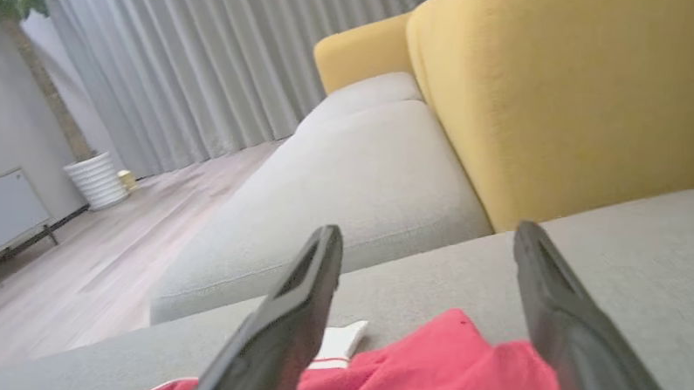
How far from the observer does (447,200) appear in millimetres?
673

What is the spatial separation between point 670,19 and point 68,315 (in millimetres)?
1992

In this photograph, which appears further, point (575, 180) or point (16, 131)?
point (16, 131)

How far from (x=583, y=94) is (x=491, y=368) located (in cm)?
39.5

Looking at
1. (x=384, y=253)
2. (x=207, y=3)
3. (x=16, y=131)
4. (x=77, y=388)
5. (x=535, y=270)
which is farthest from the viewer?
(x=207, y=3)

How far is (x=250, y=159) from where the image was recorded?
3.53 m

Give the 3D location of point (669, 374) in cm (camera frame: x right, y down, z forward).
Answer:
(18.8, 10.6, 22.0)

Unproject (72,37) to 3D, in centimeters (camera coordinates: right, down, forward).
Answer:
(-220.6, -127.5, 387.4)

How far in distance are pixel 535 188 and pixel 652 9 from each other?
24.8 centimetres

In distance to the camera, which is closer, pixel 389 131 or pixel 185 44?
pixel 389 131

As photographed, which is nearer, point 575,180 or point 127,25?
point 575,180

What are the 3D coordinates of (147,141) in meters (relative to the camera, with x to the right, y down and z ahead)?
(-1.722, -0.466, 4.129)

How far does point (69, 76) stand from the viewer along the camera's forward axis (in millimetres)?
3782

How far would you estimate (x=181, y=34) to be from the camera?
3764mm

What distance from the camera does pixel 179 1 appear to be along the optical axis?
146.32 inches

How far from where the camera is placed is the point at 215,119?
3.98 metres

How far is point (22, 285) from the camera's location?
2.29 m

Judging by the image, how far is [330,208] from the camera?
73.5 cm

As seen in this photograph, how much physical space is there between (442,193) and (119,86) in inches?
156.46

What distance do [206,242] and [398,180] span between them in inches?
13.92

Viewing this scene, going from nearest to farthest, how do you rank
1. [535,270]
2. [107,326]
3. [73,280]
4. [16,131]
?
[535,270] → [107,326] → [73,280] → [16,131]

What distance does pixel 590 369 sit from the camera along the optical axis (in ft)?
0.21

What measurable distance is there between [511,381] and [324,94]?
374.9 centimetres
